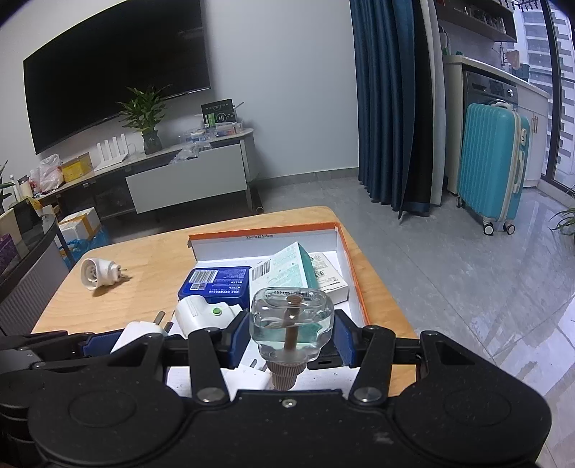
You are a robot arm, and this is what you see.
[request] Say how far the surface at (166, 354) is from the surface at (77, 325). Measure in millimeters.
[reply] Close to 361 millimeters.
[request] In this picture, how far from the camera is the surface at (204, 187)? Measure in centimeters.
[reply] 120.3 centimeters, roughly.
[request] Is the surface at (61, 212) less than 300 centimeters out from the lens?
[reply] yes
